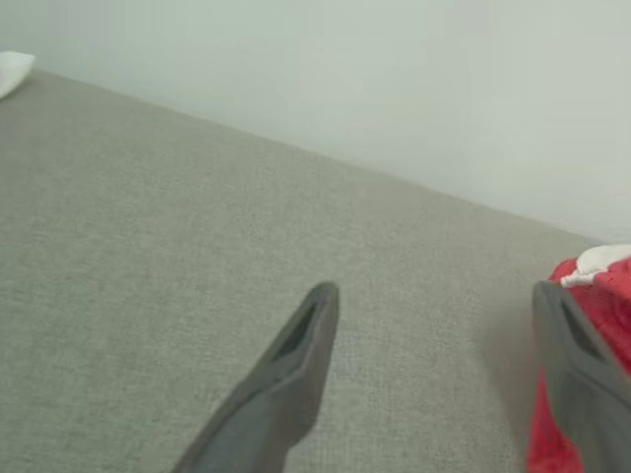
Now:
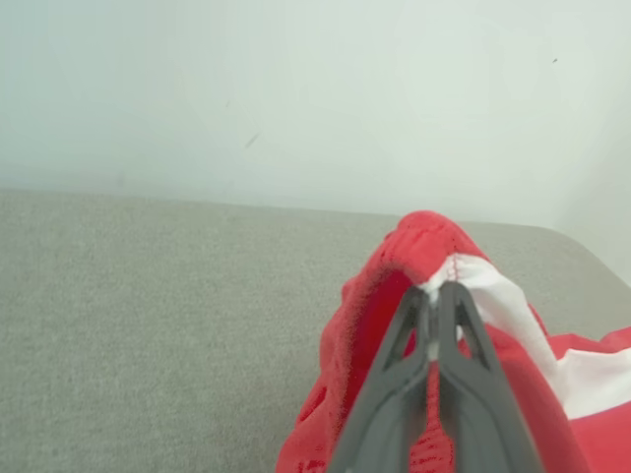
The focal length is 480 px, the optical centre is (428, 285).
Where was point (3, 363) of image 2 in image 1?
[342, 262]
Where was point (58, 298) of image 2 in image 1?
[372, 232]
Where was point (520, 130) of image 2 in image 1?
out of view
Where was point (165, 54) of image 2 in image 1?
[451, 76]
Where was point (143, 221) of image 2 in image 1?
[420, 197]
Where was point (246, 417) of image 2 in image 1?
[495, 350]
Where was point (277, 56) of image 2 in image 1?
[535, 88]
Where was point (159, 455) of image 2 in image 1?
[437, 354]
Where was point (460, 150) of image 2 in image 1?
out of view
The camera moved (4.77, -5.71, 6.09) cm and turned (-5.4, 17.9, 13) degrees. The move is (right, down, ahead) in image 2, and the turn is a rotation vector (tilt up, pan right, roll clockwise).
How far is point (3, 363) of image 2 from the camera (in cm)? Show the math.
In image 1: (342, 262)
Lens distortion: too large to triangulate
Depth by eye ~ 22.1 cm
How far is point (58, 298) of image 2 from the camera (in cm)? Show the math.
In image 1: (372, 232)
Lens distortion: too large to triangulate
Depth by eye ~ 26.3 cm
